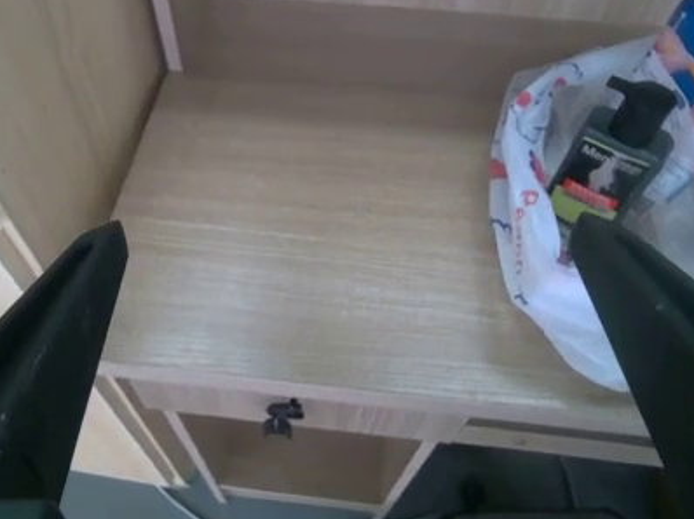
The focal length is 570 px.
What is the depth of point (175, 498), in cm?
102.7
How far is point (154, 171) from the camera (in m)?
0.51
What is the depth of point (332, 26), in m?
0.64
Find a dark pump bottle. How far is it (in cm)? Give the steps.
Position in the image: (619, 148)
Opposite edges: (574, 139), (648, 182)
Size in the image = √((648 - 574)² + (182 - 139)²) = 86 px
Real size ≈ 6.1 cm
Distance = focal length × real size / size in the image = 570 × 6.1 / 86 = 40.4 cm
